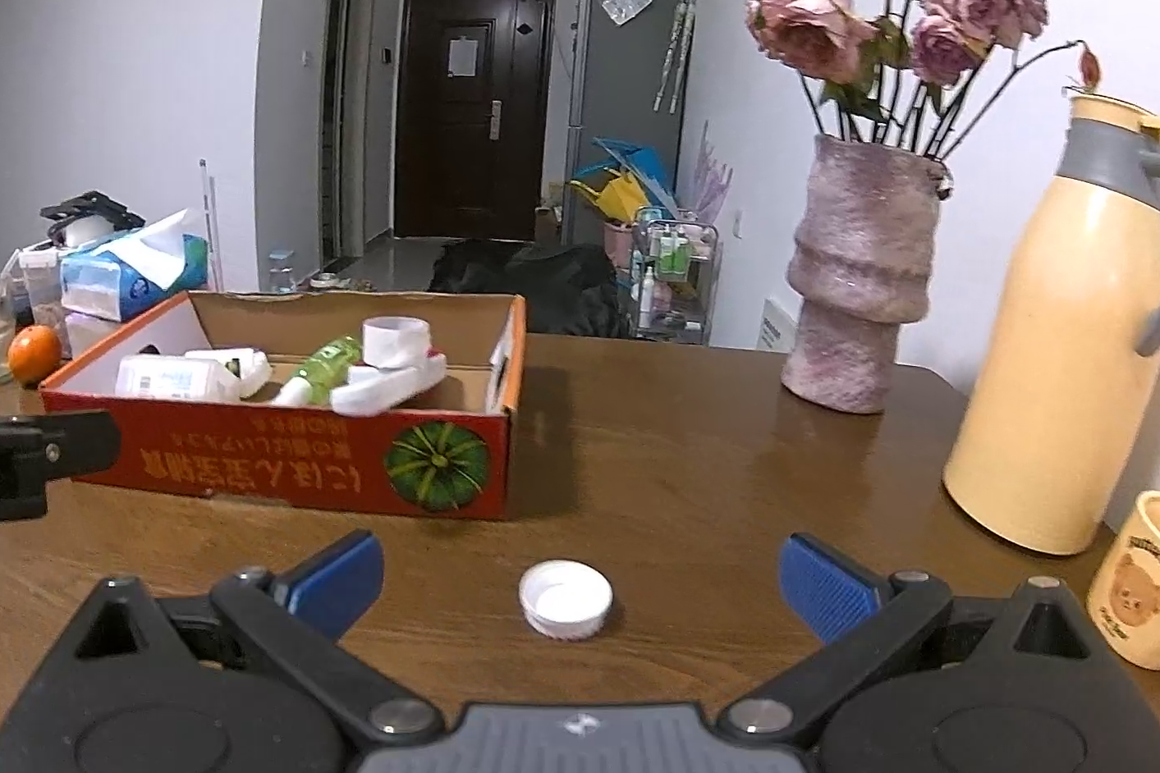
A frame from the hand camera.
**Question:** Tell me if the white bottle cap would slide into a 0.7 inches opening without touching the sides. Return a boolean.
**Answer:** false

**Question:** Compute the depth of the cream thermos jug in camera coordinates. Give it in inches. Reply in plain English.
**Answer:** The picture puts the cream thermos jug at a depth of 11.7 inches.

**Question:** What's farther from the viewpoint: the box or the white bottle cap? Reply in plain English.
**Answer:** Between the box and the white bottle cap, the object deeper in the scene is the box.

